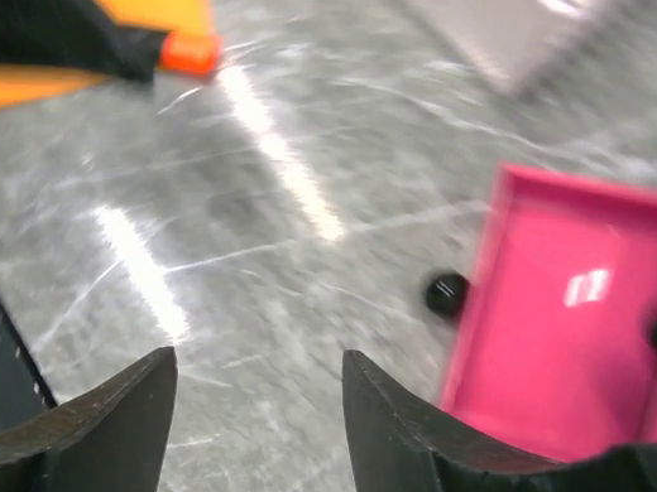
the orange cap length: 0.04 m
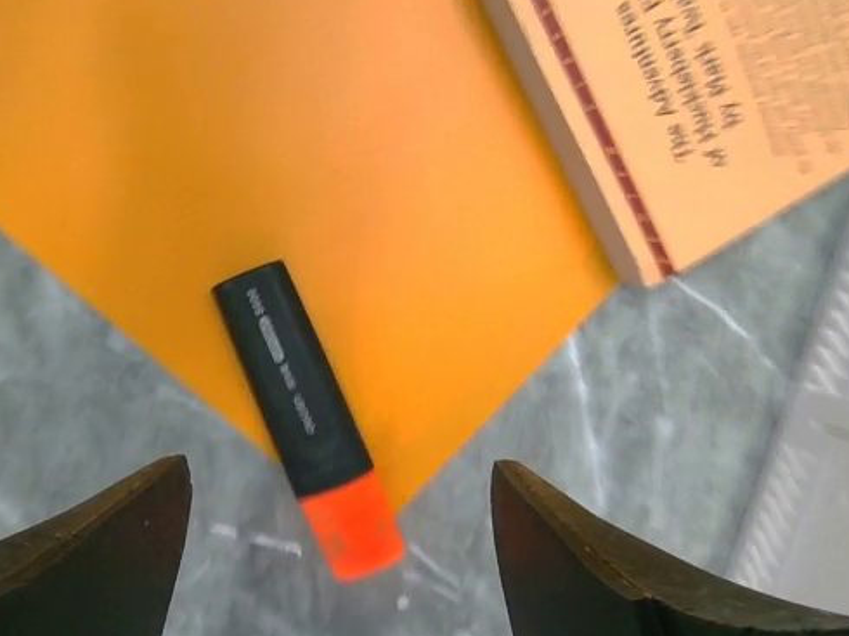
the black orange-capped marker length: 0.11 m
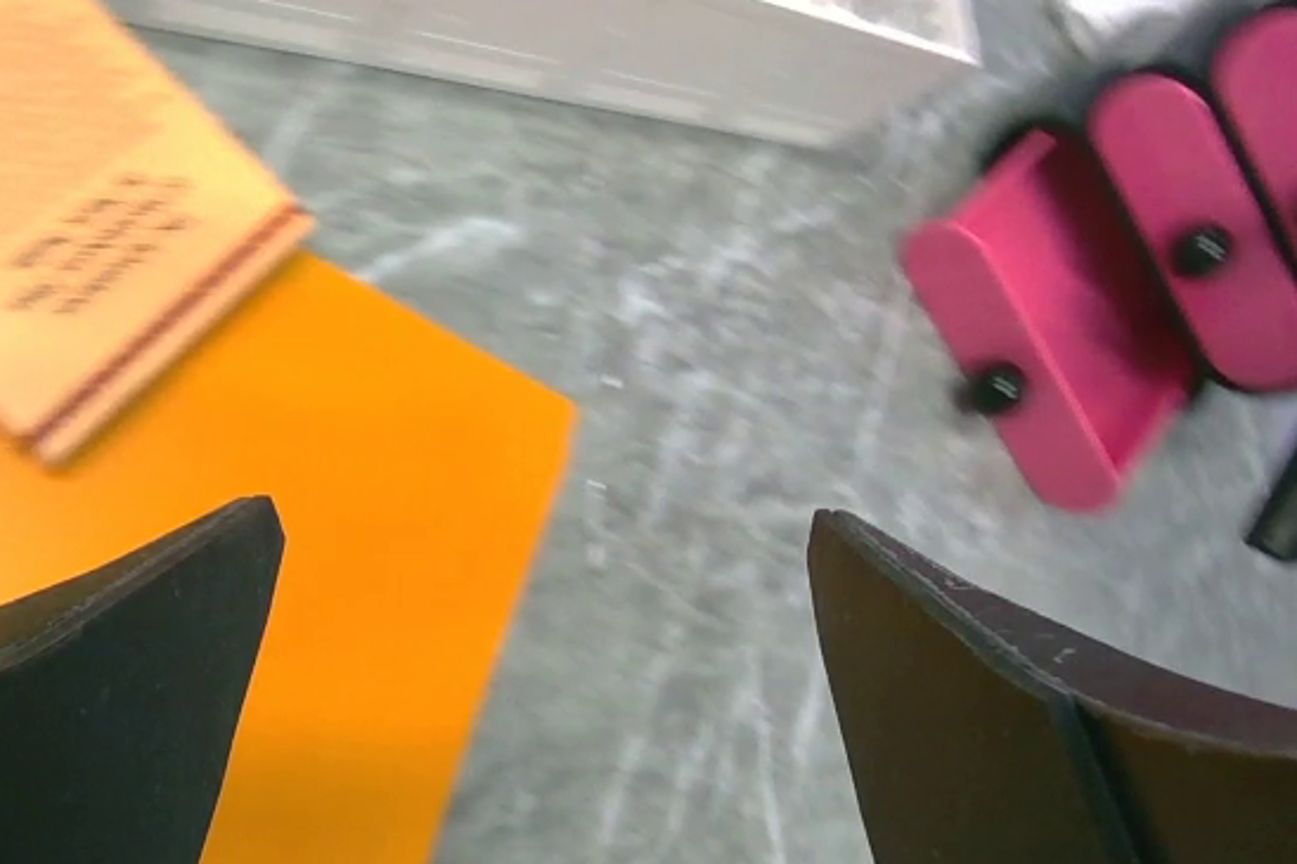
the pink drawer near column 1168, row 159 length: 0.19 m
